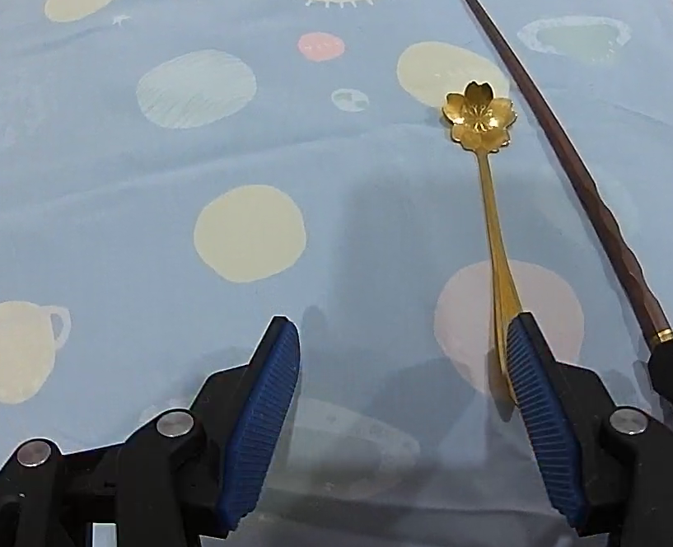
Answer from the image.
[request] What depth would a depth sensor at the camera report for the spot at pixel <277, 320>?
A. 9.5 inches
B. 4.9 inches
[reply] B
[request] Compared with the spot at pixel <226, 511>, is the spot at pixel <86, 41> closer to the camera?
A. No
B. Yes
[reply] A
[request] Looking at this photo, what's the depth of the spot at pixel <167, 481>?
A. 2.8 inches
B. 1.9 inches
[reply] A
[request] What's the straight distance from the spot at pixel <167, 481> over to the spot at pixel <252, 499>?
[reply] 0.8 inches.
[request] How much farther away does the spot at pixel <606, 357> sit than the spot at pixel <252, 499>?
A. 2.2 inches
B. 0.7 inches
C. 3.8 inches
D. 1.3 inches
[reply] A
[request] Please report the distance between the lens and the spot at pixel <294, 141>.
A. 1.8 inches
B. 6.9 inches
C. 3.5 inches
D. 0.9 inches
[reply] B
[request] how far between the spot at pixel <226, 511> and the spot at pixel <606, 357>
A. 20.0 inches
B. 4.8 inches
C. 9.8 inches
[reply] B
